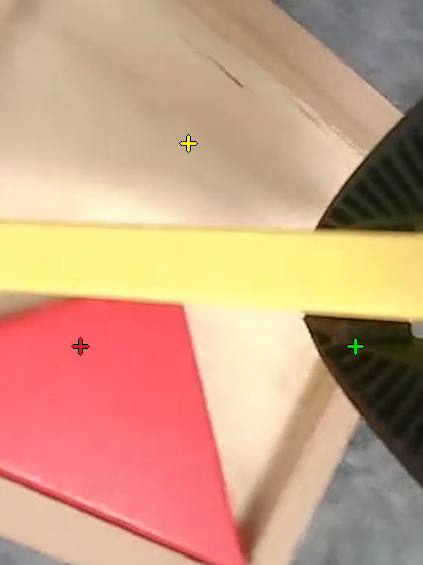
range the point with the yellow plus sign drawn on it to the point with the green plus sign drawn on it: 6.3 cm.
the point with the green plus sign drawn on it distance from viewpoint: 10.9 cm.
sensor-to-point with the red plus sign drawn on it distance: 13.2 cm.
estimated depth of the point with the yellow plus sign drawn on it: 14.6 cm.
